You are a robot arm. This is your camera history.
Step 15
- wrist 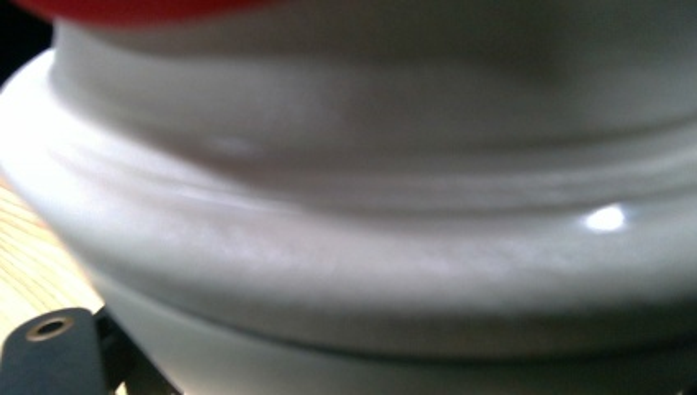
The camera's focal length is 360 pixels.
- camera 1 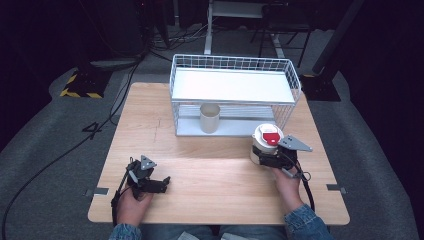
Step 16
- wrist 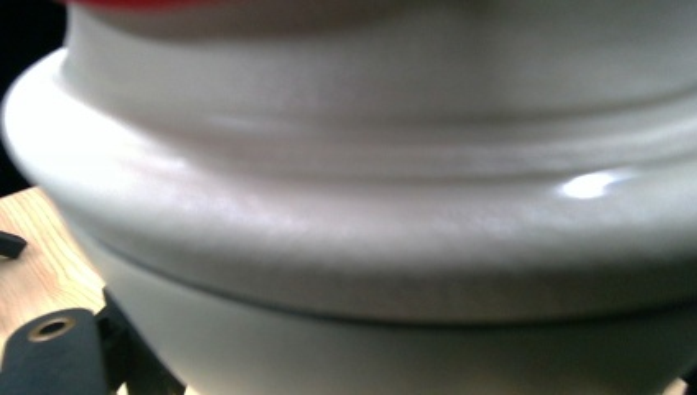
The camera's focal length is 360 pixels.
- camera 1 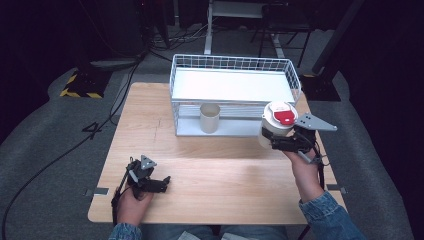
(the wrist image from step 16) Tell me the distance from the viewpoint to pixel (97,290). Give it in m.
0.329 metres
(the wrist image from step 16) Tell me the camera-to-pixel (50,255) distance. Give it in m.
0.365 metres
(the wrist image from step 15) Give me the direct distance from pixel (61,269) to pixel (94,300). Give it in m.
0.038 metres
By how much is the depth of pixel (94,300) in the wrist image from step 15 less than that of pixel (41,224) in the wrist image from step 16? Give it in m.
0.221 metres
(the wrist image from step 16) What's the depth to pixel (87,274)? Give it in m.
0.346 metres
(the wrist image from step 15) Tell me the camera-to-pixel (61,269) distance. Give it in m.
0.201 metres
